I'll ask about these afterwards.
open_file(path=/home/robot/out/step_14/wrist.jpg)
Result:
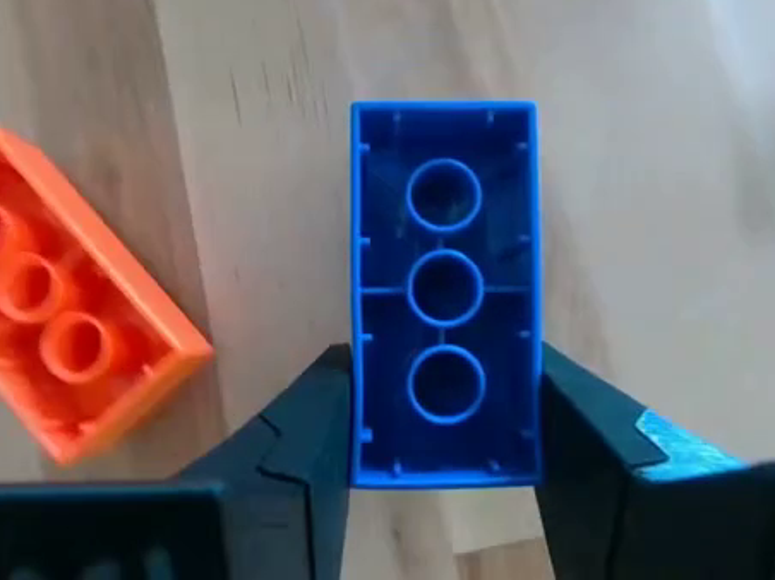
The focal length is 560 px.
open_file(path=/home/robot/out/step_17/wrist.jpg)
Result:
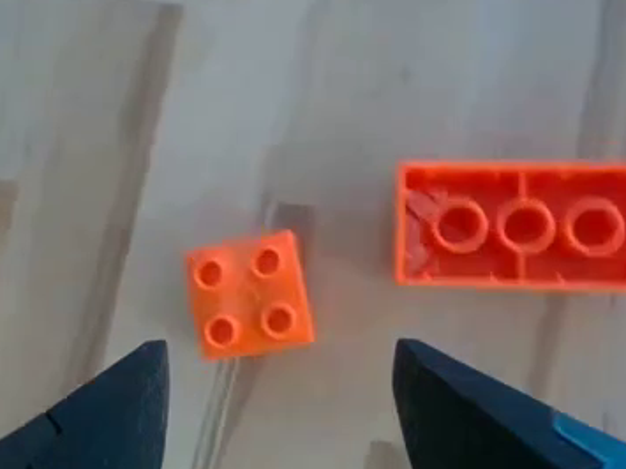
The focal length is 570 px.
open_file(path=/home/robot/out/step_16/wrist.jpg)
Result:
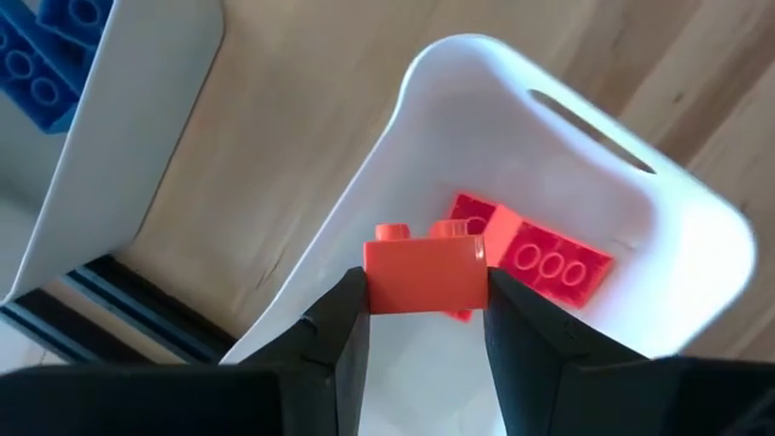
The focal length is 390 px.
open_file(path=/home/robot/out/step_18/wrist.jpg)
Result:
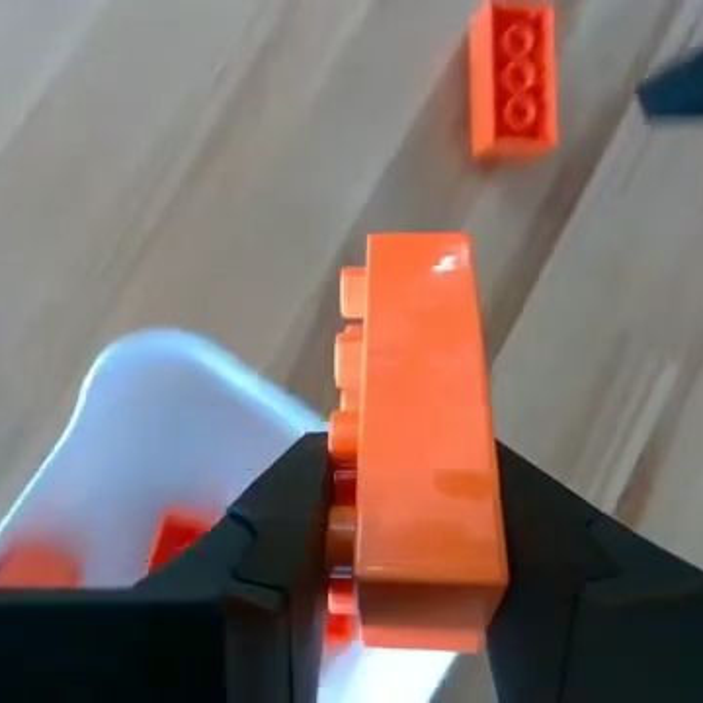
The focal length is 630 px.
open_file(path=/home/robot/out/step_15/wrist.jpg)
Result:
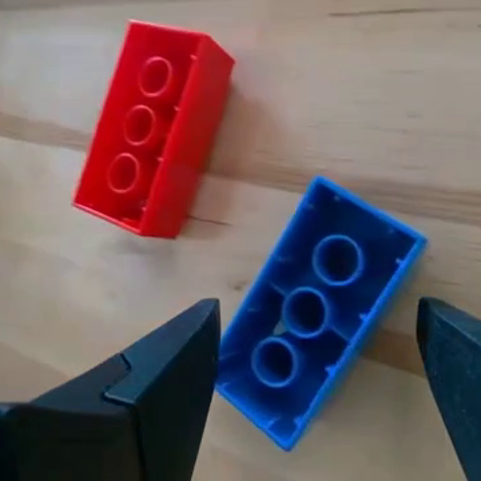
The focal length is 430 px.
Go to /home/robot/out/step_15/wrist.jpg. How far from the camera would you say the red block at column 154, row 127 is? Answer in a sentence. It's 5.3 inches away.
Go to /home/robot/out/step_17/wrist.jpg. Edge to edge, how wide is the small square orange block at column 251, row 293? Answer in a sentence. It measures about 1.3 inches.
